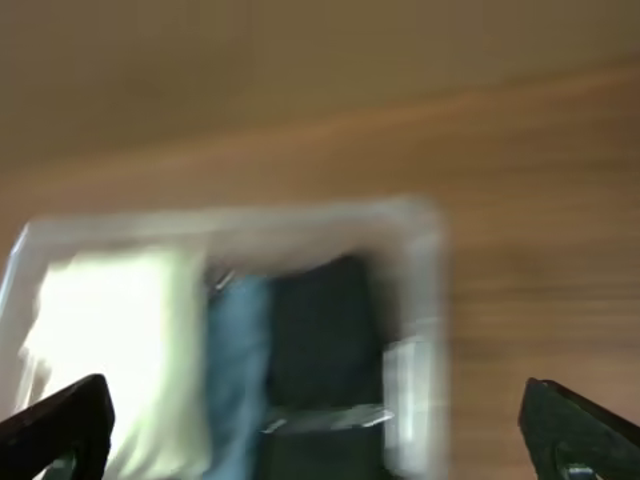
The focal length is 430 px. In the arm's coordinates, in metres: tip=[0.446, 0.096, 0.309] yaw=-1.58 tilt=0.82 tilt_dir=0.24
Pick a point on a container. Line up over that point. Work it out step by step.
Container: at (264, 240)
Going straight down, the gripper lands at: (412, 400)
Offset right in the image ≈ -0.136 m
Offset up in the image ≈ 0.146 m
Image right, in the arm's axes = (cos(yaw), sin(yaw)) = (cos(-1.58), sin(-1.58)) = (-0.009, -1.000)
Image up, in the arm's axes = (-sin(yaw), cos(yaw)) = (1.000, -0.009)
Move = offset right * image right + offset up * image up = -0.136 * (-0.009, -1.000) + 0.146 * (1.000, -0.009) = (0.147, 0.135) m
Goal = tip + move = (0.446, 0.096) + (0.147, 0.135) = (0.593, 0.231) m
Length of the move = sqrt(0.147^2 + 0.135^2) = 0.200 m
Lined up to begin with (within 0.02 m)? 0.200 >= 0.02, so no
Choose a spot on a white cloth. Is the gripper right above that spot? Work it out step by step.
White cloth: at (119, 327)
Going straight down, the gripper lands at: (412, 400)
Offset right in the image ≈ -0.234 m
Offset up in the image ≈ 0.055 m
Image right, in the arm's axes = (cos(yaw), sin(yaw)) = (cos(-1.58), sin(-1.58)) = (-0.009, -1.000)
Image up, in the arm's axes = (-sin(yaw), cos(yaw)) = (1.000, -0.009)
Move = offset right * image right + offset up * image up = -0.234 * (-0.009, -1.000) + 0.055 * (1.000, -0.009) = (0.057, 0.234) m
Goal = tip + move = (0.446, 0.096) + (0.057, 0.234) = (0.503, 0.330) m
Length of the move = sqrt(0.057^2 + 0.234^2) = 0.241 m
Lined up (within 0.02 m)? 0.241 >= 0.02, so no
